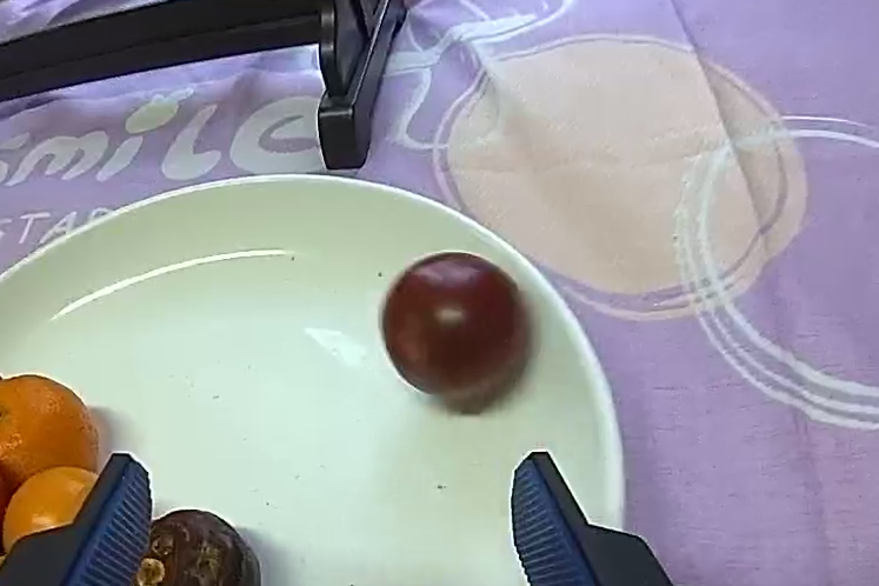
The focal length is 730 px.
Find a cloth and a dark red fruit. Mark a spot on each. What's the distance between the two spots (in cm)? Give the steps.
Cloth: at (860, 480), depth ≈ 15.8 cm
Dark red fruit: at (453, 332), depth ≈ 19.1 cm
Gap across the image ≈ 12.3 cm
Depth gap = 19.1 - 15.8 = 3.3 cm
Distance = √(gap across the image² + depth gap²) = √(12.3² + 3.3²) = 12.7 cm
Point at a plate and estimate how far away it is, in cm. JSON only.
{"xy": [210, 257], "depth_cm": 27.3}
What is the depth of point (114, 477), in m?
0.108
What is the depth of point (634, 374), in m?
0.209
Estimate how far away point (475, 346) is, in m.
0.191
